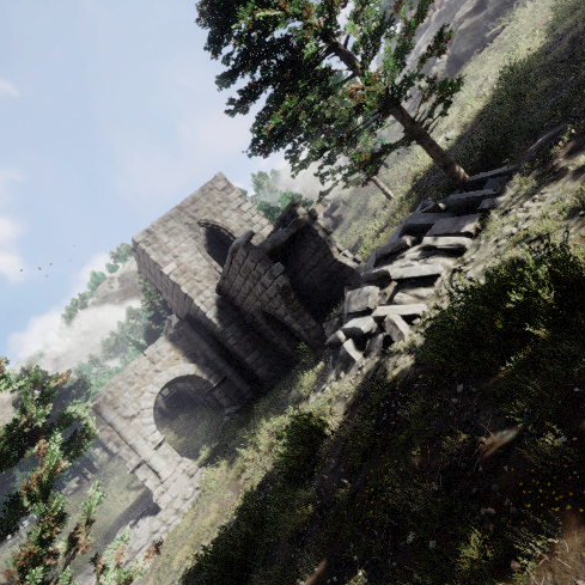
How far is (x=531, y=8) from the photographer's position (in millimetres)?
28426

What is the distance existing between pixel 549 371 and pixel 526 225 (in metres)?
4.06

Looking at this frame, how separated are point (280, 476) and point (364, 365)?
332 centimetres

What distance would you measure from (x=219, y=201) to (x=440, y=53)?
11.7m

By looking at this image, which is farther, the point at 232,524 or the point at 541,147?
the point at 232,524

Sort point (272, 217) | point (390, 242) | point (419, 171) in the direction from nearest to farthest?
point (390, 242), point (419, 171), point (272, 217)

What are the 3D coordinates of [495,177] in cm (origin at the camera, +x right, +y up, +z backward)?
(486, 273, -992)

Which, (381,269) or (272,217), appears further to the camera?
(272,217)

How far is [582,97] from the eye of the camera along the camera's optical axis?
9.49 metres

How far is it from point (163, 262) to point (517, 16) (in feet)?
98.7

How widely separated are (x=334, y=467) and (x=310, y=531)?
1200mm

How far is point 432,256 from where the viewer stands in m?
9.21

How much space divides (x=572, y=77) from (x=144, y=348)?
195 feet

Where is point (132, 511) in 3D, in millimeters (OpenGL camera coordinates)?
(-10261, -14003, -22720)

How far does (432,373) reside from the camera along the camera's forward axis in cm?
619

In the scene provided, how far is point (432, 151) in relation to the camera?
1119 centimetres

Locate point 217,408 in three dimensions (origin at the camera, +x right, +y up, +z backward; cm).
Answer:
(-581, -891, -2823)

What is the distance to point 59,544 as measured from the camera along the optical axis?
6917 millimetres

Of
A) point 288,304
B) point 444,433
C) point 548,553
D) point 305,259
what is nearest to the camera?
point 548,553

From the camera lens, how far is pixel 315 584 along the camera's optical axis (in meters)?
4.70

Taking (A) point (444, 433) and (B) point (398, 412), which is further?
(B) point (398, 412)

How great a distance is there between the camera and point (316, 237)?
15.8m

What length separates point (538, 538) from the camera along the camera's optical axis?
9.49 ft
